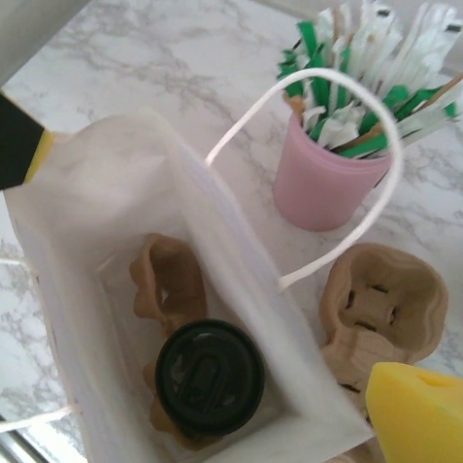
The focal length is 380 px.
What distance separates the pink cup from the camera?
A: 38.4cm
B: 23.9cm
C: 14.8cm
A
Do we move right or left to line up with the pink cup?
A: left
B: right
B
